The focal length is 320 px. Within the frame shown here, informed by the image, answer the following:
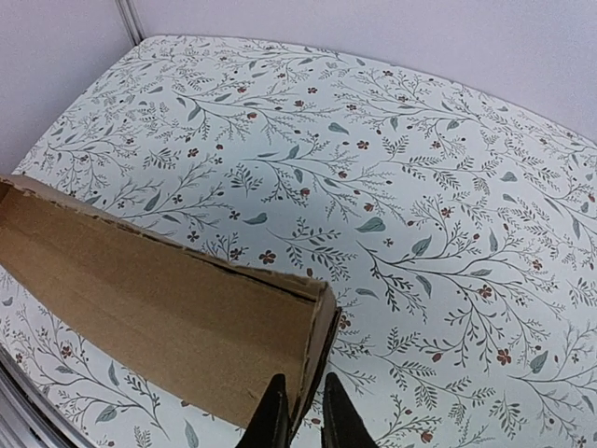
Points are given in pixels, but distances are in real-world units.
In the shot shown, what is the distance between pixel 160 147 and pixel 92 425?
38.1cm

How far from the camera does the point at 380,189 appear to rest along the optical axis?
1.243 feet

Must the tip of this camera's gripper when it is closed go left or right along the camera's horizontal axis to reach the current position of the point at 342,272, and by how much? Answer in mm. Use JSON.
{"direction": "right", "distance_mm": 43}

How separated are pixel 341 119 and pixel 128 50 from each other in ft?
2.106

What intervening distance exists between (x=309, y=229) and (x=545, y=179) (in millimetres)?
367

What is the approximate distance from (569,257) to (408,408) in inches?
11.51

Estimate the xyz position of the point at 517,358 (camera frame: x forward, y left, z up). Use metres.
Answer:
(0.263, -0.232, -0.145)

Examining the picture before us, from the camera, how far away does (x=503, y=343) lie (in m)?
0.274

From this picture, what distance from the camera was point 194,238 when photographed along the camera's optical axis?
35.5cm

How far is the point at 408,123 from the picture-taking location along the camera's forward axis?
1.436 ft

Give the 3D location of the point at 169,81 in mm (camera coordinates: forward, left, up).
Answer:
(530, 248, 267)

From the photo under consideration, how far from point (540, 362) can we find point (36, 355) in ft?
1.946

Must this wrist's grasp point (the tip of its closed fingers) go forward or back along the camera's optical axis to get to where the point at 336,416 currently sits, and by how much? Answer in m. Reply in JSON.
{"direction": "back", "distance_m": 0.026}

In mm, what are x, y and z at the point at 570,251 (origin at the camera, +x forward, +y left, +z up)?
(318, -363, -39)

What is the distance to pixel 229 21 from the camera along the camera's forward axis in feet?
1.880

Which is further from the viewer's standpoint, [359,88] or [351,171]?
[359,88]

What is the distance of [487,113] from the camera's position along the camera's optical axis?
45.1 centimetres

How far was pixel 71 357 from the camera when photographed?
28.1 cm

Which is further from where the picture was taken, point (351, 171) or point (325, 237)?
point (351, 171)

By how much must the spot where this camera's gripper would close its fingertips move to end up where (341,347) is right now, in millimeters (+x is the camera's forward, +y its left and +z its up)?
(193, -39, -67)

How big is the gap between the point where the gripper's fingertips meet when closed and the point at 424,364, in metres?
0.232

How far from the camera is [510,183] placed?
376 mm

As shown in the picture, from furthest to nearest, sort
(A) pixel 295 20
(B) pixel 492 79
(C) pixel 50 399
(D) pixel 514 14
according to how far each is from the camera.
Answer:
(A) pixel 295 20 → (B) pixel 492 79 → (D) pixel 514 14 → (C) pixel 50 399

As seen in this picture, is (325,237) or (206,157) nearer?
(325,237)

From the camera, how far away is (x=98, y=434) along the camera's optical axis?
0.237m

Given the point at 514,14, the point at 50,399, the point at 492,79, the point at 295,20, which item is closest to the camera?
the point at 50,399

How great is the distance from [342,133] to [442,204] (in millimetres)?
167
